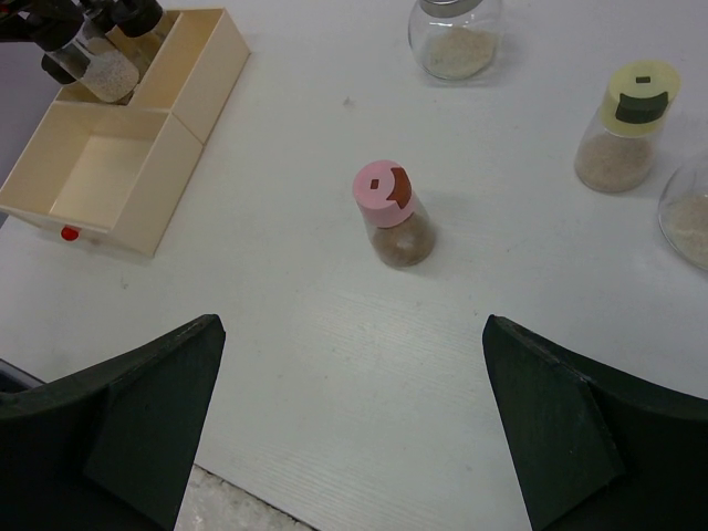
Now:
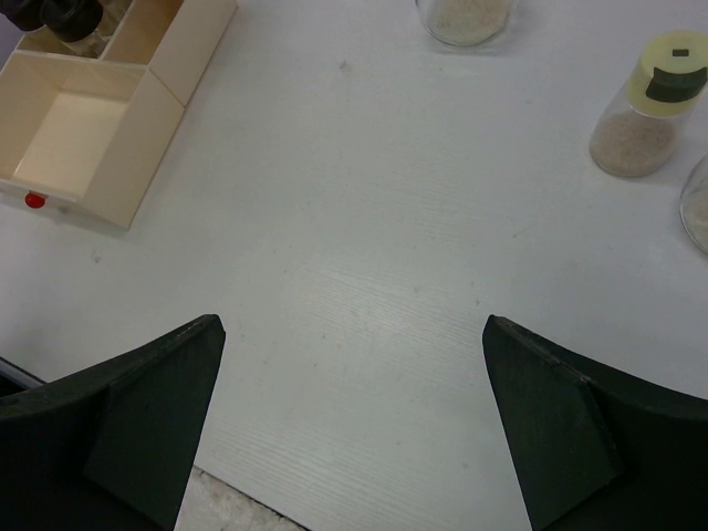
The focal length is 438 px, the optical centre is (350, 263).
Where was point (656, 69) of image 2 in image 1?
[622, 95]
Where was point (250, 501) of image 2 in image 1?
[267, 507]
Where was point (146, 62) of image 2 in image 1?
[169, 106]
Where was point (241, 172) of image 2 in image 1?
[255, 201]
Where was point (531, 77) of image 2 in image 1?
[519, 105]
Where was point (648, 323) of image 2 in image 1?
[637, 327]
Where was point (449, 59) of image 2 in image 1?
[443, 91]
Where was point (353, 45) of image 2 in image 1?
[355, 83]
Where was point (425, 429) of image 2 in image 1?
[430, 434]
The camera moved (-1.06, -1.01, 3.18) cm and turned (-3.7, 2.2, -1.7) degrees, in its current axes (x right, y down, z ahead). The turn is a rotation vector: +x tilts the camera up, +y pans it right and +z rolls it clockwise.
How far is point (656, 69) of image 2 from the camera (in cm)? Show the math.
In image 1: (622, 95)
Lens distortion: small
Without the rotation = (622, 95) rotated by (3.7, -2.2, 1.7) degrees = (611, 74)
Parallax in x = 611 − 656 = -45 px
Pixels from centre = 611 − 350 = 261 px
Depth = (focal length × move right − pixels from centre × move ahead) ÷ parallax = (438 × (-1.06) − 261 × 3.18) ÷ (-45) = (-464.28 − 829.98) ÷ (-45) = -1294.26 ÷ (-45) = 28.8 cm
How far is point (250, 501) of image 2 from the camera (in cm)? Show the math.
In image 1: (267, 507)
Lens distortion: small
Without the rotation = (267, 507) rotated by (3.7, -2.2, 1.7) degrees = (246, 470)
Parallax in y = 470 − 501 = -31 px
Pixels from centre = 470 − 263 = 207 px
Depth = (focal length × move down − pixels from centre × move ahead) ÷ parallax = (438 × (-1.01) − 207 × 3.18) ÷ (-31) = (-442.38 − 658.26) ÷ (-31) = -1100.64 ÷ (-31) = 35.5 cm
